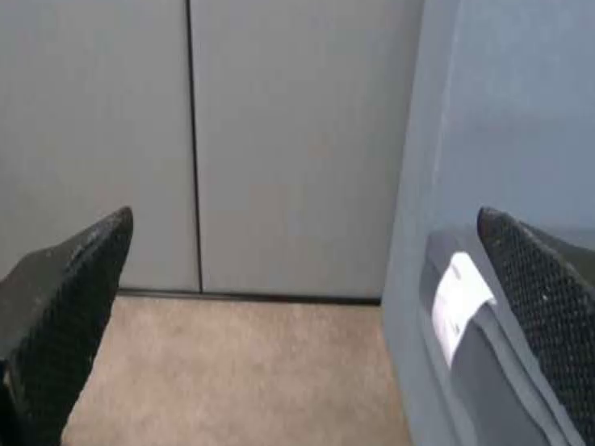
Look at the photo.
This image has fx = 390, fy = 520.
Q1. Any idea how far the spot at (98, 198) is from the spot at (431, 423) (centimeters)?
A1. 69.1

Q2. If you stretched a string from the spot at (376, 202) straight to the spot at (180, 305), how long would it be (centimeters)?
A2. 46.3

Q3. I'd like the distance from the camera to the spot at (376, 202). Measure in centimeters.
A3. 81.7

